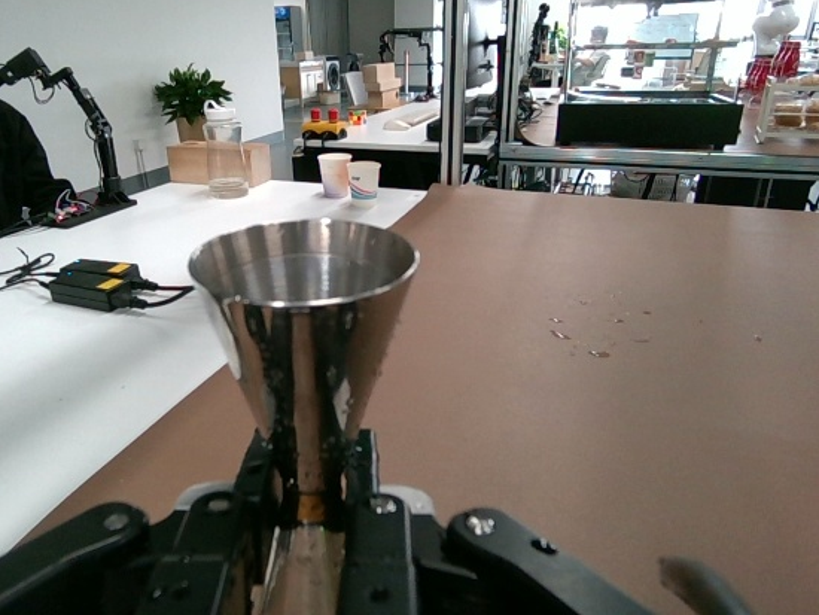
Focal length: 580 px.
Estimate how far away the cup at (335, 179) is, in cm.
129.5
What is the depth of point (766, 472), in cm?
42.9
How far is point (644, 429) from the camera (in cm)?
48.0
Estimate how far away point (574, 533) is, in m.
0.38
